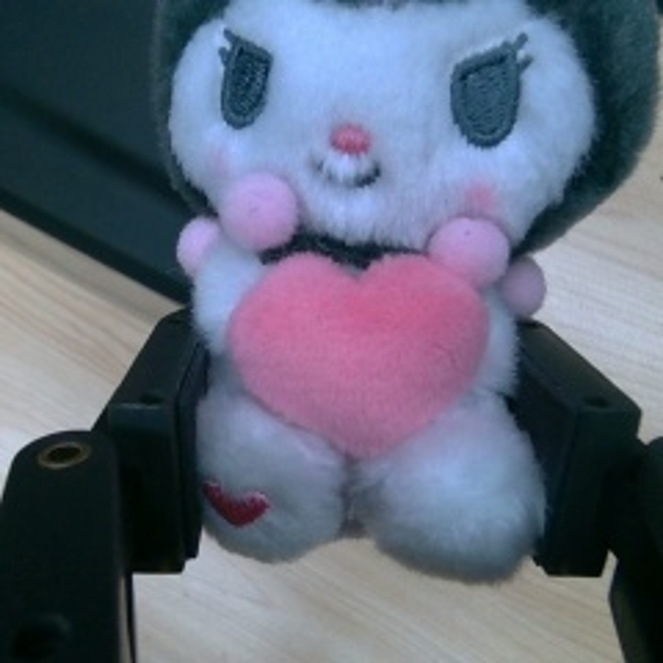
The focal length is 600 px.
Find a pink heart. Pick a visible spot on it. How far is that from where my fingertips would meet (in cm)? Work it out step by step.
Where the fingertips would meet: pixel (344, 366), depth ≈ 11.2 cm
Pink heart: pixel (354, 338), depth ≈ 7.0 cm
Forward = object depth - fingertip depth = 7.0 - 11.2 = -4.2 cm
Right of the fingertips ≈ -0.2 cm
Down from the fingertips ≈ -0.6 cm
Total distance = sqrt(forward^2 + right^2 + down^2) = sqrt((-4.2)^2 + (-0.2)^2 + (-0.6)^2) = 4.2 cm
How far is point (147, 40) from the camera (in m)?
0.303
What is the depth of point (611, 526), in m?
0.075
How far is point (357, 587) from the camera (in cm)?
25.8
